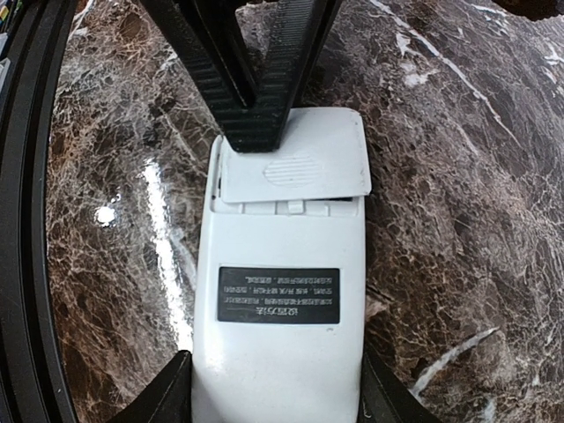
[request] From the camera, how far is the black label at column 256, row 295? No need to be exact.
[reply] 9 centimeters
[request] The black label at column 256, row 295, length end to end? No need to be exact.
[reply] 4 centimeters
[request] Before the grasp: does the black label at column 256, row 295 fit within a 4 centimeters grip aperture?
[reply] yes
